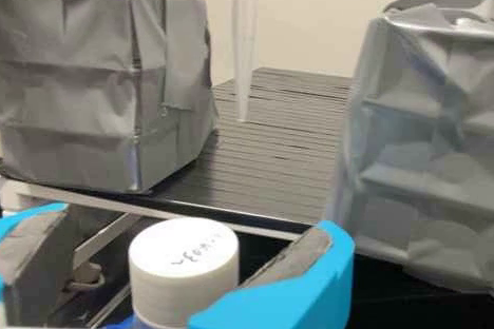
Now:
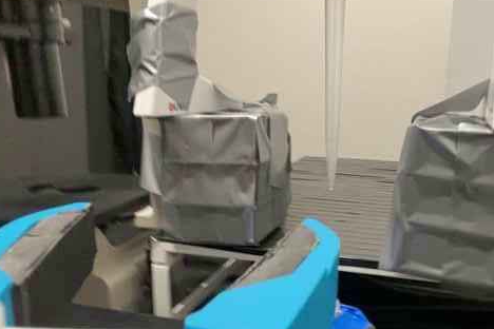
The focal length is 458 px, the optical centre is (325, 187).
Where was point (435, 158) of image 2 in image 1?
[412, 79]
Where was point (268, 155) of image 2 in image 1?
[163, 58]
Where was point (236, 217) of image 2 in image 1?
[110, 152]
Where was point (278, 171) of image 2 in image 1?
[184, 84]
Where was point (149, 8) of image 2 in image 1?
out of view
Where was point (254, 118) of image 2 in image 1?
out of view
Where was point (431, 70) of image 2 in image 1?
out of view
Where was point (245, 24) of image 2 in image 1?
out of view
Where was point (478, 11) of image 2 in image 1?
out of view
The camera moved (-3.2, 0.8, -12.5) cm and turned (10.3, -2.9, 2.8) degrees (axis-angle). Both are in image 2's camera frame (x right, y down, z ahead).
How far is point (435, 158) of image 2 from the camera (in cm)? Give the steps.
Same point in image 1: (412, 79)
Lens distortion: small
Corrected for the turn = (412, 79) rotated by (-10.3, 2.9, -2.8) degrees = (430, 158)
Shift in x = 430 − 435 = -5 px, too small to triangulate
Estimated depth ≈ 31.9 cm
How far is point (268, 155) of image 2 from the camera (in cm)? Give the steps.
Same point in image 1: (163, 58)
Lens distortion: small
Corrected for the turn = (163, 58) rotated by (-10.3, 2.9, -2.8) degrees = (189, 152)
Shift in x = 189 − 268 = -79 px
Pixels from centre = 189 − 325 = -136 px
Depth = (focal length × move right − pixels from centre × move ahead) / shift = (458 × (-3.2) − (-136) × (-12.5)) / (-79) = (-1465.6 − 1700) / (-79) = -3165.6 / (-79) = 40.1 cm
